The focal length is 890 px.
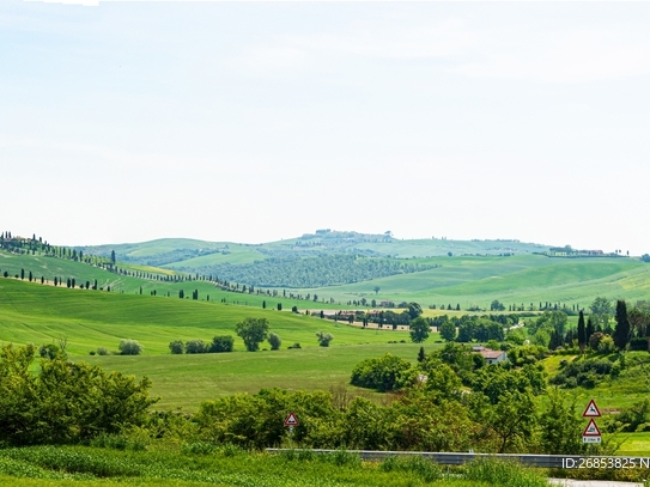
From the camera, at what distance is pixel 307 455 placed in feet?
125

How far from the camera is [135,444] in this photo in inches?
1585

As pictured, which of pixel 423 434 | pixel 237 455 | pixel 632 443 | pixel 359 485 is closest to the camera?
pixel 359 485

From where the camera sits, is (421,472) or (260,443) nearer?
(421,472)

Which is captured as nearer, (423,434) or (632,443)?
(423,434)

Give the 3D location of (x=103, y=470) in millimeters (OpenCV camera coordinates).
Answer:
(-8648, 8922, 34028)

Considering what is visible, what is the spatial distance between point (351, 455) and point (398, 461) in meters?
2.35

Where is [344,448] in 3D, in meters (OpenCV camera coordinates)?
(0.84, 9.37, 41.01)

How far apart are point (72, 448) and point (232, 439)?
13714 mm

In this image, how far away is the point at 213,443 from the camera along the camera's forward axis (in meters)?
46.0

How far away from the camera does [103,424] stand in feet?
148

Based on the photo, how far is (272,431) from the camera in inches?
2021

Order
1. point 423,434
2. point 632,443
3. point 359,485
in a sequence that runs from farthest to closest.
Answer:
point 632,443 → point 423,434 → point 359,485

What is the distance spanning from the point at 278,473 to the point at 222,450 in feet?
17.0

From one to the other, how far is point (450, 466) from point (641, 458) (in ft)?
29.3

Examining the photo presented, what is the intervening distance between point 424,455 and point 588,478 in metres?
6.73

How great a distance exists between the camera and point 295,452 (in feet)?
126

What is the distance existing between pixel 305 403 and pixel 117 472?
24301 millimetres

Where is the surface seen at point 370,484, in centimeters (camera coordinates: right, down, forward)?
(160, 865, 3233)

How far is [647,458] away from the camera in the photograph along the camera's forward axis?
40.9 m

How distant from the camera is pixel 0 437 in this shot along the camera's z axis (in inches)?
1659

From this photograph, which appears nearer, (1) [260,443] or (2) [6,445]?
(2) [6,445]

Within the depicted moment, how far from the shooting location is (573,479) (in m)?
38.4
